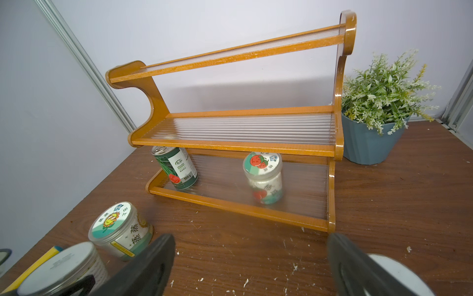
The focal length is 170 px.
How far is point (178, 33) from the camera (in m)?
0.520
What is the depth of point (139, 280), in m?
0.071
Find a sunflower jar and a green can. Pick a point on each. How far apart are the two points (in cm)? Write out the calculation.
Sunflower jar: at (120, 232), depth ≈ 32.7 cm
Green can: at (175, 160), depth ≈ 41.5 cm
Offset across the image ≈ 14.5 cm
Depth offset = 41.5 − 32.7 = 8.8 cm
Straight-line distance = √(offset across the image² + depth offset²) = √(14.5² + 8.8²) = 17.0 cm
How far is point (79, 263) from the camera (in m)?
0.266
